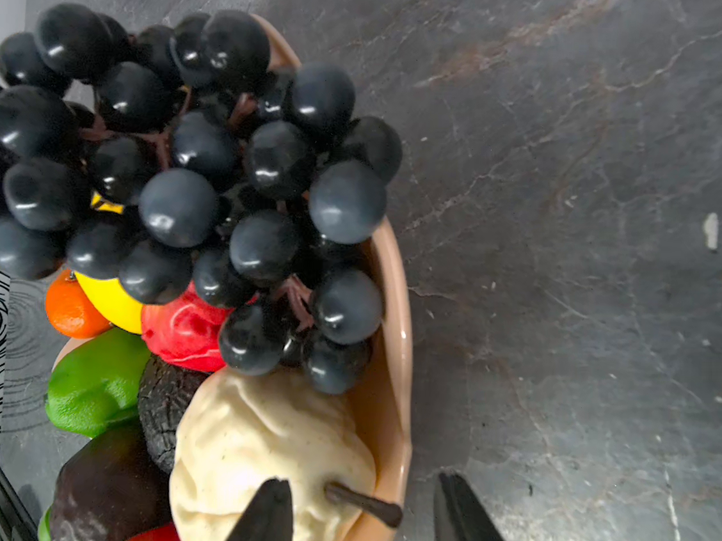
Taking 6 cm as the threshold, is the pear stem at pixel <364, 506> beyond it from the camera?
Yes
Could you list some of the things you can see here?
Dark grapes, a bowl, a green pepper-like item, an orange fruit, a lumpy cream item
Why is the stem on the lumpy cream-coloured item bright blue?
That stem isn't blue; it is dark brown.
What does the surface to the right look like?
It is a dark grey, stone-like surface with pale veins running through it.
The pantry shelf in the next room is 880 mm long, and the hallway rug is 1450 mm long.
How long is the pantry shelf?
The pantry shelf is 880 mm long.
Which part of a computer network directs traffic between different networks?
A router
